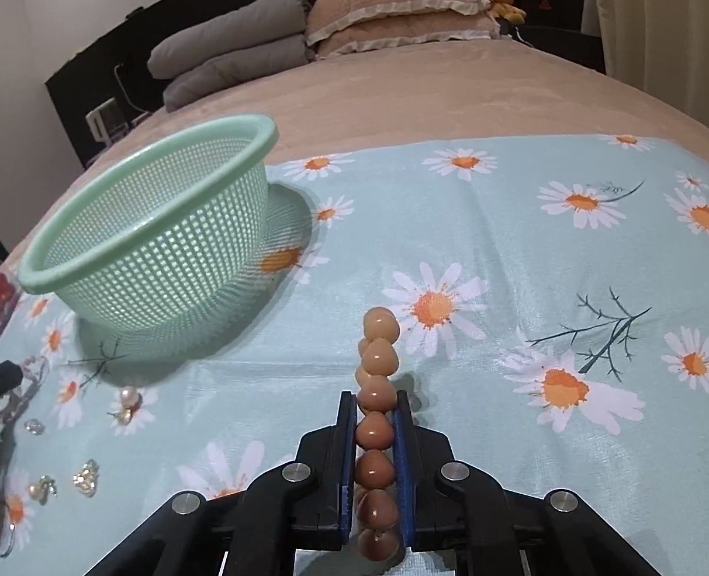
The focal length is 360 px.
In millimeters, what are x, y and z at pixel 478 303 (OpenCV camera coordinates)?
(60, 7, 167)

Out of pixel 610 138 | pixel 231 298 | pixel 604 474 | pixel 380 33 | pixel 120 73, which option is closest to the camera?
pixel 604 474

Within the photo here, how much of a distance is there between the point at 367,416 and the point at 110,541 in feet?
0.484

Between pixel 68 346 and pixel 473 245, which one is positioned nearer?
pixel 473 245

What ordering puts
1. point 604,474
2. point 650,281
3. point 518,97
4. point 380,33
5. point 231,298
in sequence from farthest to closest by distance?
point 380,33
point 518,97
point 231,298
point 650,281
point 604,474

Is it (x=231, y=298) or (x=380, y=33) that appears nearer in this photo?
(x=231, y=298)

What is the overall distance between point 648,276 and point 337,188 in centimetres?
22.6

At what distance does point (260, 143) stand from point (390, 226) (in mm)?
94

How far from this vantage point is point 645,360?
0.121 m

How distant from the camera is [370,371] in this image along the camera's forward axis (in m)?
0.114

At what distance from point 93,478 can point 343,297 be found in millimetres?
176

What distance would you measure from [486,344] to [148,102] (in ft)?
6.841

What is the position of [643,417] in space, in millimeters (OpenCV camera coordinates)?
(118, 51, 104)

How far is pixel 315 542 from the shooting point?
58 mm

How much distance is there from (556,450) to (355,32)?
1397mm

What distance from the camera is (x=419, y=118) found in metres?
0.364

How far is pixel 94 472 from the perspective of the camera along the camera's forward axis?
138mm

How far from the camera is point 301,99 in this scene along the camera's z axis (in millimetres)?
577

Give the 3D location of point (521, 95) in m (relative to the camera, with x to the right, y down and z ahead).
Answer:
(0.219, -0.263, 0.395)

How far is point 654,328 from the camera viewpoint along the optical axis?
0.129m

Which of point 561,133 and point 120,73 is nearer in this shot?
point 561,133

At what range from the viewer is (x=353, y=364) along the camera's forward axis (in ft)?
0.526

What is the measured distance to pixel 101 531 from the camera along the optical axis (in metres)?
0.113
